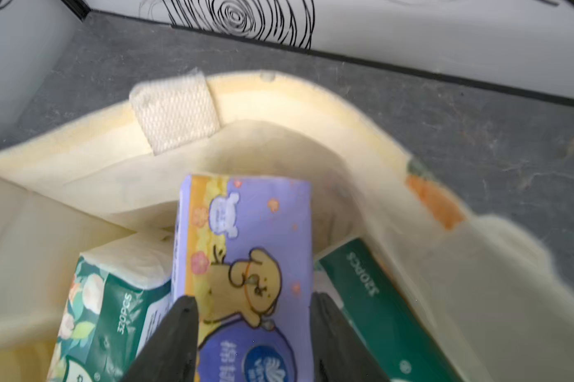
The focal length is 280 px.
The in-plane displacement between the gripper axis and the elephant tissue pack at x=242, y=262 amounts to 0.5 centimeters to the left and 0.4 centimeters up.
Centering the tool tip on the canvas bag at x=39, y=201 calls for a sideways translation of 12.2 centimeters to the left.
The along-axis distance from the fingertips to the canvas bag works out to 6.4 centimeters.
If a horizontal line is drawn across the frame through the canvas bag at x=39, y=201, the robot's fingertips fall below it.
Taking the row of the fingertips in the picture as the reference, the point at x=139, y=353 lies below it.
